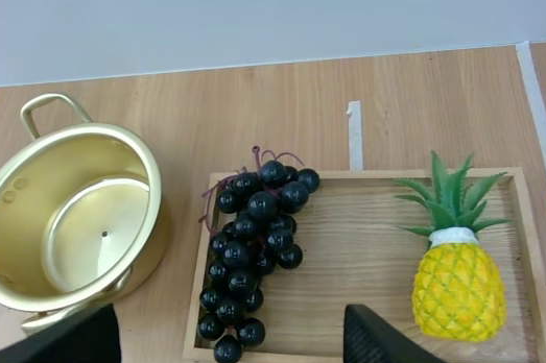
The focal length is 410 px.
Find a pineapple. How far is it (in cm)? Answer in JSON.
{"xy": [457, 293], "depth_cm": 24.9}
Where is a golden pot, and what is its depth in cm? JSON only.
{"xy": [70, 225], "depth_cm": 39.2}
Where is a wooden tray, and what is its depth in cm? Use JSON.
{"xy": [360, 260], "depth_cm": 32.6}
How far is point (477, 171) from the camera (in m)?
0.325
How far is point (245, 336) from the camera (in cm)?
28.6
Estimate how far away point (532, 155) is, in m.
0.346
